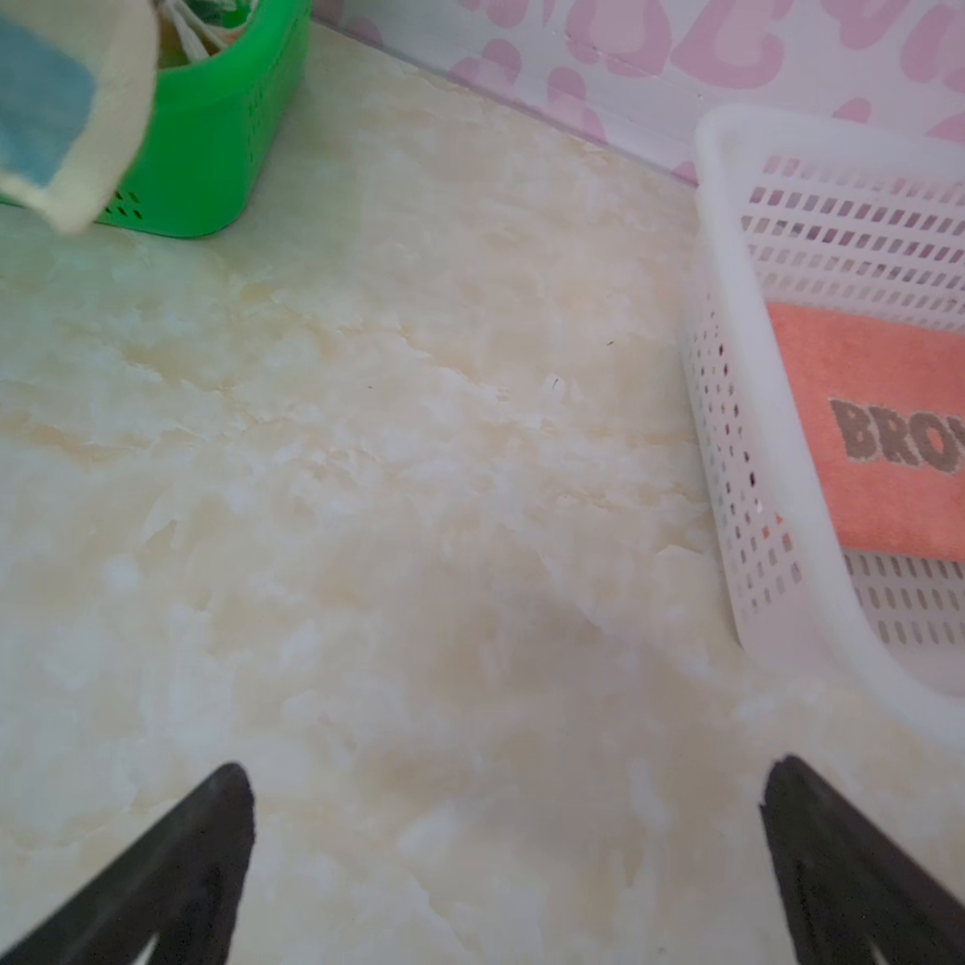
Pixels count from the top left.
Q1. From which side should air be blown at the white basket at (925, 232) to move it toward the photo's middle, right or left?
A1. right

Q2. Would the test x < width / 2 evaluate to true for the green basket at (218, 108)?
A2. yes

